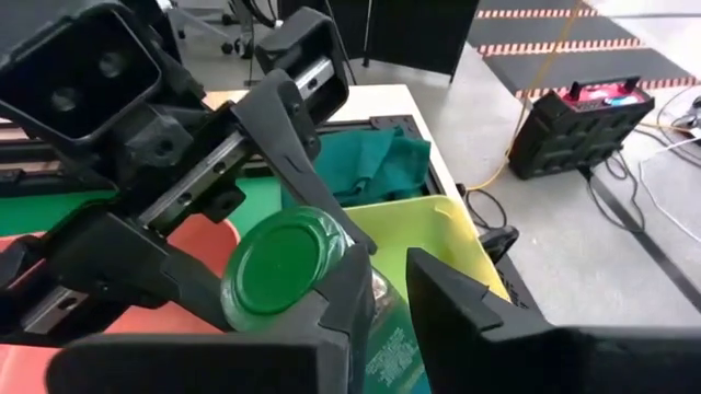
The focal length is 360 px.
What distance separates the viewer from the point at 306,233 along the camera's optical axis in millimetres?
111

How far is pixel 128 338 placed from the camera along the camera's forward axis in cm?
3.6

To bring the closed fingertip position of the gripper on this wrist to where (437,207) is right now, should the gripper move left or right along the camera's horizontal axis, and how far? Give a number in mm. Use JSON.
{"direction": "right", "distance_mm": 69}

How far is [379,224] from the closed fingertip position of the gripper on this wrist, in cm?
23.5

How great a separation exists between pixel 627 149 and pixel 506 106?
68.6 cm

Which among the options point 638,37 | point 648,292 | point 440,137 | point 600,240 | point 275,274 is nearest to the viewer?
point 275,274

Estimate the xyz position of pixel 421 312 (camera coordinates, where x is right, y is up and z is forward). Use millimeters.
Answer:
(16, -27, 85)

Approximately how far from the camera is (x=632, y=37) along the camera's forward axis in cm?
290.1

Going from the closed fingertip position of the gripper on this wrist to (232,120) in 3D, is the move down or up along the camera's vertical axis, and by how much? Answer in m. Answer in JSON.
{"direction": "up", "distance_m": 0.053}

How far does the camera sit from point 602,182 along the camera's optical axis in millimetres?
1763

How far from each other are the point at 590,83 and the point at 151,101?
1804 mm

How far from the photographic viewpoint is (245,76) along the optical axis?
6.679 ft

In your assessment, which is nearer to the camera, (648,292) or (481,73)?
(648,292)

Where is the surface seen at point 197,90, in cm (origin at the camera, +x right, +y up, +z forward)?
(-6.7, 4.6, 14.8)

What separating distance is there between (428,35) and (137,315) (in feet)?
6.708

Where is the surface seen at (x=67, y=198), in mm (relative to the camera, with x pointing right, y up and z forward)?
(-308, 1, 374)

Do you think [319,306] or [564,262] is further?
[564,262]

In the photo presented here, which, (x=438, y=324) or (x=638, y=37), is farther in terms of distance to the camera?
(x=638, y=37)

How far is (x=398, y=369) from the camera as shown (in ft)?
0.349

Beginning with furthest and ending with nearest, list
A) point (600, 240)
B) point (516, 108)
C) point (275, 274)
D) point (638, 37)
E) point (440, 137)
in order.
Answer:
point (638, 37) → point (516, 108) → point (440, 137) → point (600, 240) → point (275, 274)

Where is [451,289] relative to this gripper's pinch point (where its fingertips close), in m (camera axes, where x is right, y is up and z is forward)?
(0.009, 0.000, -0.035)

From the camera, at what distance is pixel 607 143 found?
168.1cm

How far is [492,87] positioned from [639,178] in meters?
0.959

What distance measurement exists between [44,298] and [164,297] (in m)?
0.048

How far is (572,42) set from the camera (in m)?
2.744

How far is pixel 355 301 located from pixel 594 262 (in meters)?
1.710

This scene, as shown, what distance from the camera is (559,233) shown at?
5.026 ft
